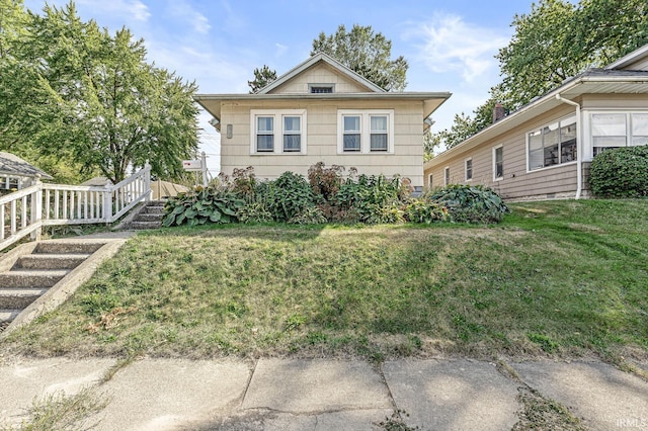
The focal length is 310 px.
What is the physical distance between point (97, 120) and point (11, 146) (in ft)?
31.9

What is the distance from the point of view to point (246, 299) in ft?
12.8

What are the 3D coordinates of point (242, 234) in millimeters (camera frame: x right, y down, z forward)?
(-1513, 348, 5727)

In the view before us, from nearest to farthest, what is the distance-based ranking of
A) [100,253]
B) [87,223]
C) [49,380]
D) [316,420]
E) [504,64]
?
1. [316,420]
2. [49,380]
3. [100,253]
4. [87,223]
5. [504,64]

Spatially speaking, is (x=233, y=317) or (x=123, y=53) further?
(x=123, y=53)

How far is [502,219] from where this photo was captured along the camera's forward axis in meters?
7.12

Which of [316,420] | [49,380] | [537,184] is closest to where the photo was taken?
[316,420]

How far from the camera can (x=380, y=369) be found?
2.73m

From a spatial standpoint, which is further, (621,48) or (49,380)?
(621,48)

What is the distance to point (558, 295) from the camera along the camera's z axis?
151 inches

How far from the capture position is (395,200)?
7289 mm

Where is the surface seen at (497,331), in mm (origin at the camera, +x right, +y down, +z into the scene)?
(1868, 1247, 3318)

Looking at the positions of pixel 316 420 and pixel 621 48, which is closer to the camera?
pixel 316 420

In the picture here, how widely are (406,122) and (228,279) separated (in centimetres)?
755

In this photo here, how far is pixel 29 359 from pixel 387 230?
16.7 ft

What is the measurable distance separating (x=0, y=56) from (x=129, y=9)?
532 inches

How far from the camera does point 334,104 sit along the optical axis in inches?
380

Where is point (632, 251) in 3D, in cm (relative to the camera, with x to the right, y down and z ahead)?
(491, 57, 491)

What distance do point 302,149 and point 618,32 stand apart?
1942 cm

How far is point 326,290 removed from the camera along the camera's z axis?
160 inches

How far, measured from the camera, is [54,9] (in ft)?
37.6

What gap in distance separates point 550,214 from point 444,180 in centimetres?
1118

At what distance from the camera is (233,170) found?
9453mm
